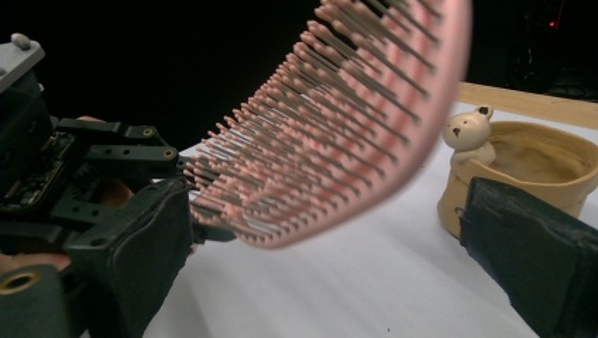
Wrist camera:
depth at the spot at (14, 182) - 5.8 inches
depth at the spot at (248, 179) - 5.2 inches
depth at the cup at (536, 159) - 8.3 inches
depth at the spot at (258, 323) - 8.6 inches
depth at the spot at (295, 24) - 46.5 inches
